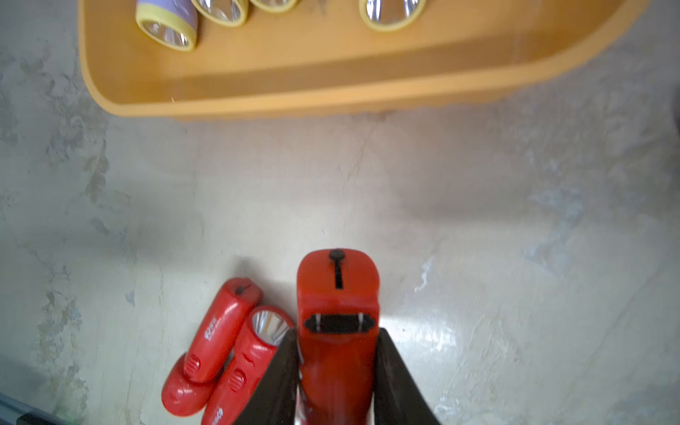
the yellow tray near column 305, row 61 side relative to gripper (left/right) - left
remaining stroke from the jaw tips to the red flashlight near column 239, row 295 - 0.092 metres
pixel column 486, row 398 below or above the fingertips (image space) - below
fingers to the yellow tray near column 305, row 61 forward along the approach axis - 0.181 metres
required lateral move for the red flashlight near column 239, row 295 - left
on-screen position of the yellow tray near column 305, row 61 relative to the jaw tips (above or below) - above
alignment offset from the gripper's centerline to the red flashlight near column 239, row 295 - 0.085 metres left, 0.067 metres down
